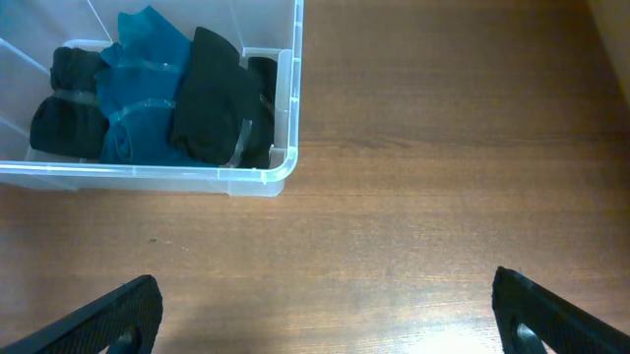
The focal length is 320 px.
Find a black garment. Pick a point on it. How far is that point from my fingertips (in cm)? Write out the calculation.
Where the fingertips would meet: pixel (311, 293), depth ≈ 9.5 cm
Black garment: pixel (220, 89), depth ≈ 37.4 cm
Ahead = object depth - fingertip depth = 37.4 - 9.5 = 27.9 cm
Right of the fingertips ≈ -10.8 cm
Down from the fingertips ≈ -13.6 cm
Distance = √(ahead² + right² + down²) = √(27.9² + (-10.8)² + (-13.6)²) = 32.9 cm
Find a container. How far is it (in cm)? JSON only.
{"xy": [44, 25], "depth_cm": 45.3}
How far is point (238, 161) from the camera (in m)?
0.39
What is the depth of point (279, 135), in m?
0.43
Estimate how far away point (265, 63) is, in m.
0.45
